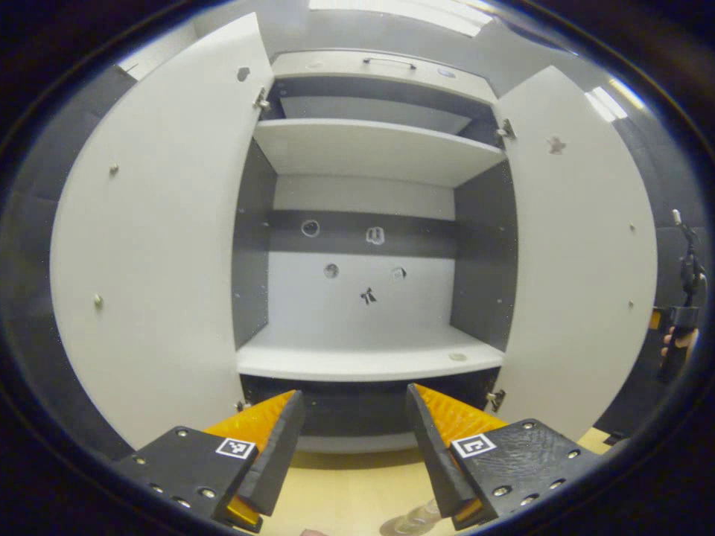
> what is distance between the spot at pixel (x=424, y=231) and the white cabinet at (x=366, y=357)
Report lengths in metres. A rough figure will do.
0.39 metres
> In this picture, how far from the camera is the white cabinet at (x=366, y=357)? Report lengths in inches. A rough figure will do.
16 inches
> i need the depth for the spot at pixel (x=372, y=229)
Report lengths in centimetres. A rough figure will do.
59 centimetres
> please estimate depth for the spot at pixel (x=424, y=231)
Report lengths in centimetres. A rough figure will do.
60 centimetres
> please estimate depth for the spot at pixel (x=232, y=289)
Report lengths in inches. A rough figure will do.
14 inches
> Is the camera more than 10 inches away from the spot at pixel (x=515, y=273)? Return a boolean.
true
